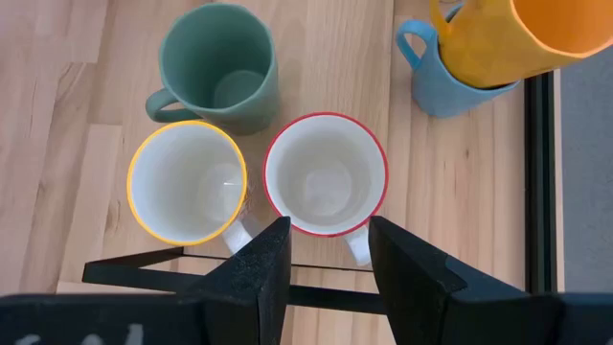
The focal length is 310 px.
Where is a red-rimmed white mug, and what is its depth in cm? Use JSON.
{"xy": [326, 172], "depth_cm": 31.9}
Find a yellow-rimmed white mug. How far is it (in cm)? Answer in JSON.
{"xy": [187, 182], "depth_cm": 27.6}
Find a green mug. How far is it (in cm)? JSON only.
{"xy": [215, 62], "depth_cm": 30.7}
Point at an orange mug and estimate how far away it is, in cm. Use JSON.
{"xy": [565, 24], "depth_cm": 22.9}
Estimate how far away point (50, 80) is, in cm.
38.8
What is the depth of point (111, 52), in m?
0.39
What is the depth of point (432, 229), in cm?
34.6
